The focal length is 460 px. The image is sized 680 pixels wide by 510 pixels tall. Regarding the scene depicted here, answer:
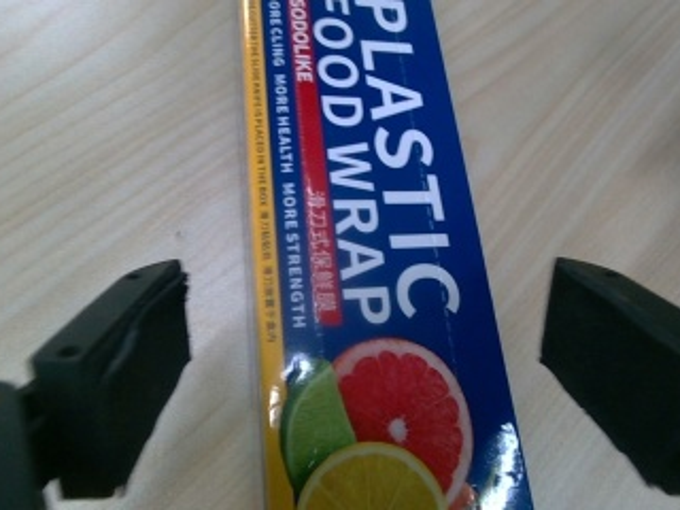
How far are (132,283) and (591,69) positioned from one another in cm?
20.6

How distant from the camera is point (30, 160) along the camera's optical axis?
14.4 cm

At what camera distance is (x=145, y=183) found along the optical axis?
0.148 m

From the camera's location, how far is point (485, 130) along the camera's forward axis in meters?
0.181

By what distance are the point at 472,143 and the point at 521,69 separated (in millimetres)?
46

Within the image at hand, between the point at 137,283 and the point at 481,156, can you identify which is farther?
the point at 481,156

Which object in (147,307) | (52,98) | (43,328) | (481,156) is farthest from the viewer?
(481,156)

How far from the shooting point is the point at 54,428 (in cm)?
6.4

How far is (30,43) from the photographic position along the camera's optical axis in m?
0.155

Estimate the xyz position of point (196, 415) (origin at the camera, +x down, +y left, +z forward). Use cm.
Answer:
(4.6, 4.1, 13.1)

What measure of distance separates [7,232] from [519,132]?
0.600 feet

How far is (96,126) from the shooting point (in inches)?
5.95

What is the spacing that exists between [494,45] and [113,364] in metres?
0.191

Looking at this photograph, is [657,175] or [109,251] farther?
[657,175]

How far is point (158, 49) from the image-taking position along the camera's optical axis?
0.538ft

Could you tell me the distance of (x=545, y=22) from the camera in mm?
204

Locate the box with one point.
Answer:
(381, 245)

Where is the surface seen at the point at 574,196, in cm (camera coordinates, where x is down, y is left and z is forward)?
(-2.2, -8.9, 17.9)
